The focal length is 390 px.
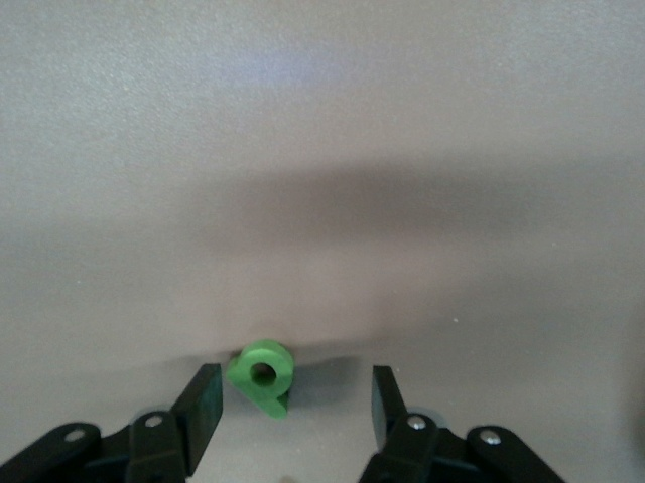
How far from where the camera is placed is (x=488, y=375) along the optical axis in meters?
0.17

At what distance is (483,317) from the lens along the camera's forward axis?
0.539ft

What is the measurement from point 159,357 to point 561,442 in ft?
0.62

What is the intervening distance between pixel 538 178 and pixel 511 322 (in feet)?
0.20

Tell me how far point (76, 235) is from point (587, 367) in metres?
0.22

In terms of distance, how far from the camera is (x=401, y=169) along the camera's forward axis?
0.15m

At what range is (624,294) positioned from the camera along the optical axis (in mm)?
164

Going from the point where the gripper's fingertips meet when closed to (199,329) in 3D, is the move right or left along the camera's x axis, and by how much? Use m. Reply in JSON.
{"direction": "left", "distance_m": 0.041}

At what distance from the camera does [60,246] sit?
0.15 meters

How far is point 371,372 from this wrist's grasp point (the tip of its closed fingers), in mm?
32

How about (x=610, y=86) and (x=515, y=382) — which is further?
(x=515, y=382)

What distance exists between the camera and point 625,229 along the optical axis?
0.16m

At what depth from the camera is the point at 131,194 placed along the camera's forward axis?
0.479ft

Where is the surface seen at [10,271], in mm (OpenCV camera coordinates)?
(-123, 11, 151)

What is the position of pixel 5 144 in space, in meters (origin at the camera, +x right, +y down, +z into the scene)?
(-0.115, -0.036, 0.140)

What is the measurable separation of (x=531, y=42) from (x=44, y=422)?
24.9 centimetres

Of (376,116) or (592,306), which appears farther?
(592,306)

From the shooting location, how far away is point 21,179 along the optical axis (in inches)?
5.63

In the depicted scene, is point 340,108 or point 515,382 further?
point 515,382

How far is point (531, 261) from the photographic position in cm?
15.9

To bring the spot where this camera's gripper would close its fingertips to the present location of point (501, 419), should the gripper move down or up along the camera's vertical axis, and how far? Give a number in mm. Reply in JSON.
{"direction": "down", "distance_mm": 21}

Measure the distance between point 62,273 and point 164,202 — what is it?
5.1 centimetres

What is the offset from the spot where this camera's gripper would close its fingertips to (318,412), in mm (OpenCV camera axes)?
(8, 16, 9)

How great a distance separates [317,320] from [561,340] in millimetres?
107

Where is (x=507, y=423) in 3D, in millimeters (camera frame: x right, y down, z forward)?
(84, 83, 178)
